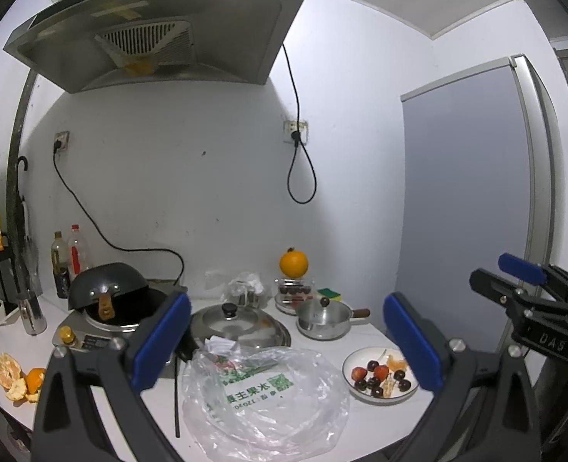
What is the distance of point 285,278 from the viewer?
77.1cm

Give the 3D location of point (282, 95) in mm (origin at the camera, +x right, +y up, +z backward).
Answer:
(-7, 524, -806)

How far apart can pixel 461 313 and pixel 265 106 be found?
37.53 inches

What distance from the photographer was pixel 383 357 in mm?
488

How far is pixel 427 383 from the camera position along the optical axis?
0.201 ft

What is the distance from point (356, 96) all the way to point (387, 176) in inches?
15.11

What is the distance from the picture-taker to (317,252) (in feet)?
3.034

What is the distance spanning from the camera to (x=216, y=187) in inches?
31.48

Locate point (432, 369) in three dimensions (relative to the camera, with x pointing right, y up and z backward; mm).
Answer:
(53, -50, -61)

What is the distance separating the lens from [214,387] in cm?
35.1

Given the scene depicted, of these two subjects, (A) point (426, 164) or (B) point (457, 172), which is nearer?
(B) point (457, 172)

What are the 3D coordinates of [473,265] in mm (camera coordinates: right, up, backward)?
(506, -95, -475)

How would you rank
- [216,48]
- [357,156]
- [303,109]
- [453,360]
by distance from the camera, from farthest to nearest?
[357,156]
[303,109]
[216,48]
[453,360]

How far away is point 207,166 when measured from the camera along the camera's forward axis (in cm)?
78.1

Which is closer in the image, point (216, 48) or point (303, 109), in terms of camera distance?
point (216, 48)

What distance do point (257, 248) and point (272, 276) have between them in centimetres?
12.6

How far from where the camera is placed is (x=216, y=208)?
81.0 centimetres

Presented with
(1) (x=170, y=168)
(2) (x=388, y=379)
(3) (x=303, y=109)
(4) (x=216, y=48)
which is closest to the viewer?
(2) (x=388, y=379)

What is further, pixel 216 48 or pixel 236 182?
pixel 236 182

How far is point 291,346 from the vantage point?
57.9 cm

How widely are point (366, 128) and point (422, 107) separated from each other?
320 mm

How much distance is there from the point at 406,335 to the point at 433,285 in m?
0.683

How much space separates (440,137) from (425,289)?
48.3 centimetres
